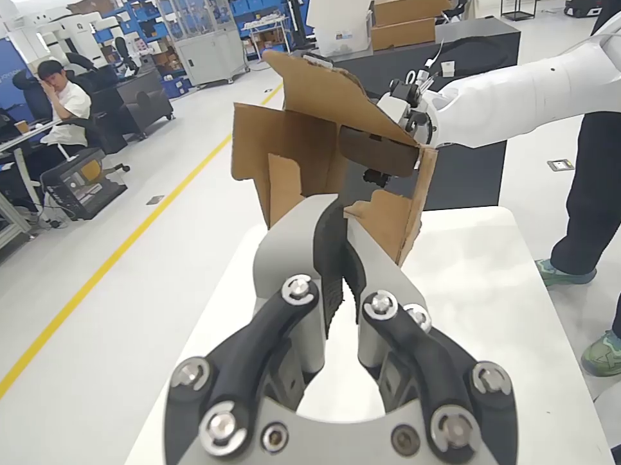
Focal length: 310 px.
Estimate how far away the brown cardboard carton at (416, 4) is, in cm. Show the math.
Actual size: about 22.6 cm
Edges: (374, 12), (446, 0)
Size in the image = sqrt((446 - 374)^2 + (12 - 0)^2) = 73 px
Distance = focal length * actual size / size in the image = 310 * 22.6 / 73 = 96.0 cm
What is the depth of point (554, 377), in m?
0.38
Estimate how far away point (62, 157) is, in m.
2.48
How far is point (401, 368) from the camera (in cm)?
7.6
